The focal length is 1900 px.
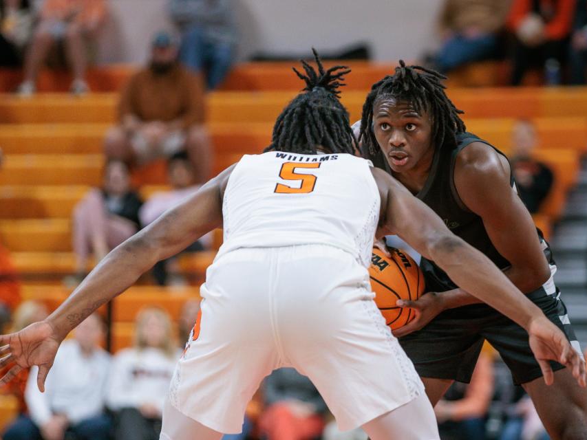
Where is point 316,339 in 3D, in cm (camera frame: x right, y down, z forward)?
(6, 33, 520)

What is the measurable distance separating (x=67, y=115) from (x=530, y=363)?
11.7 m

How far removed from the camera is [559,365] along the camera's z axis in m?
6.70

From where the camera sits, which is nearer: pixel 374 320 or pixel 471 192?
pixel 374 320

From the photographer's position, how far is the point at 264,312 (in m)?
5.22

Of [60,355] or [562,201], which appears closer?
[60,355]

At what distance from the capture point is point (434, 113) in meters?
6.53

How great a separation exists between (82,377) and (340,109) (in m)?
6.41

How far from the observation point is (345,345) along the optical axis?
5.22 m

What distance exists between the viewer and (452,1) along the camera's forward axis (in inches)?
710

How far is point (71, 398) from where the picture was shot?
12.2 metres

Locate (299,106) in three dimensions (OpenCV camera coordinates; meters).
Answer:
(0.02, -0.37, 6.21)

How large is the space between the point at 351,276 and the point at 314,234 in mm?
178

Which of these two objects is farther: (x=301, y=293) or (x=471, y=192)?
(x=471, y=192)

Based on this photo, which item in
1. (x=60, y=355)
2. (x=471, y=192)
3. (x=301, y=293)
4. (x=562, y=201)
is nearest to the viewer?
(x=301, y=293)

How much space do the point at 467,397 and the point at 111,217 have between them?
12.1ft

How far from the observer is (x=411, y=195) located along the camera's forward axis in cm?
574

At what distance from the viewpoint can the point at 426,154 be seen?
6606 millimetres

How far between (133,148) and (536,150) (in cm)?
340

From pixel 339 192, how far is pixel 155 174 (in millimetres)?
11124

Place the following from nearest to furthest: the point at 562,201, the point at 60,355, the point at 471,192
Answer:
the point at 471,192 < the point at 60,355 < the point at 562,201

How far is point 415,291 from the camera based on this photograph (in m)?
6.60

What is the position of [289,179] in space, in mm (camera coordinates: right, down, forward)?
(-12, -122, 5666)
